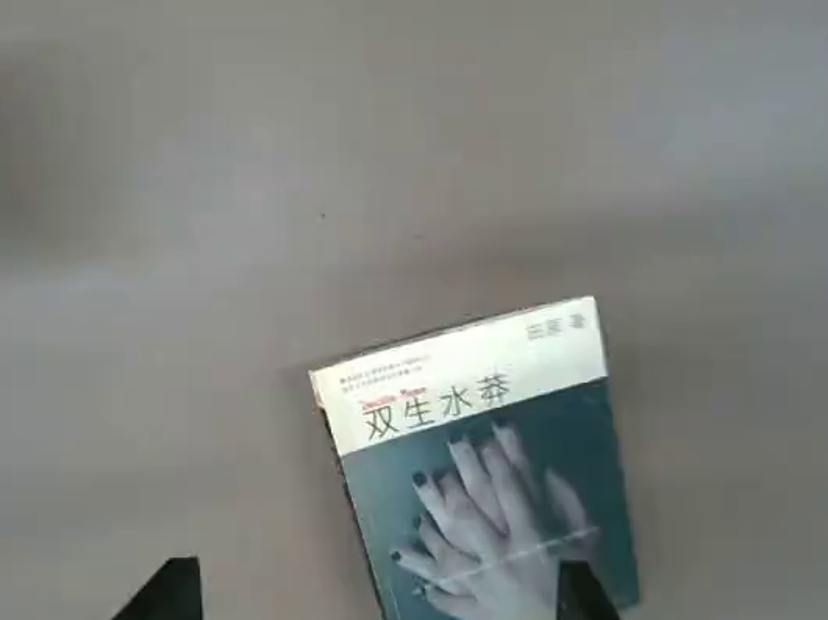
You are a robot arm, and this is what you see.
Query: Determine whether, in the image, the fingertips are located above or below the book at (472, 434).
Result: Below
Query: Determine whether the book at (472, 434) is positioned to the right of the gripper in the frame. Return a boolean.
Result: True
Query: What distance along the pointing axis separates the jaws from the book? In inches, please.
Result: 7.7
